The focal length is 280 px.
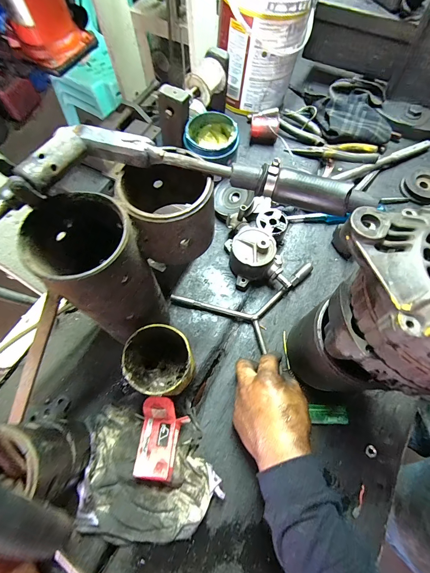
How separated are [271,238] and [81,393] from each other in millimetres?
355

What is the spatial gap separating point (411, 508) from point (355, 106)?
0.72 meters

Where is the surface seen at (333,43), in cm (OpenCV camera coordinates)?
(24.1, -49.4, 57.6)

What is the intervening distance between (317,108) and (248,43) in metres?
0.19

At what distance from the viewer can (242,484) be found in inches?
14.41

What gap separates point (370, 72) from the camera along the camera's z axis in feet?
1.94

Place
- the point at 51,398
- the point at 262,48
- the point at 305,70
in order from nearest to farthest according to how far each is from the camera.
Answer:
the point at 51,398, the point at 262,48, the point at 305,70

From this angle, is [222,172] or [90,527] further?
[90,527]

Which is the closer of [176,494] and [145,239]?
[145,239]

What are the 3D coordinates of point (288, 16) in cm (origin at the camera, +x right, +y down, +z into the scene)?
(12.3, -44.9, 47.3)

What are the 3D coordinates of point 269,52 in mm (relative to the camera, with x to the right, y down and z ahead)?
(98, -426, 516)

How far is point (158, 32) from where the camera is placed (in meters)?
0.96

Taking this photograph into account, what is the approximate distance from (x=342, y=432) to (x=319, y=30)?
2.421 feet

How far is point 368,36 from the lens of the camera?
1.792 feet

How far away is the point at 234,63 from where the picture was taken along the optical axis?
0.54 metres

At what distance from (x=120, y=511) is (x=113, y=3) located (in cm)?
112.9

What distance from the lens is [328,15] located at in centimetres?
54.8

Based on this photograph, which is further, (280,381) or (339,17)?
(339,17)

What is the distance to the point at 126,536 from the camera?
1.072 feet

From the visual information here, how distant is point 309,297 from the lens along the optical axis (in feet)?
1.51

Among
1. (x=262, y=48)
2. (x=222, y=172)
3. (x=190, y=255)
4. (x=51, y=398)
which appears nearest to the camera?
(x=222, y=172)

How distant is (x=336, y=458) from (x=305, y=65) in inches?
32.22

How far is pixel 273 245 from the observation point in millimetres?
434
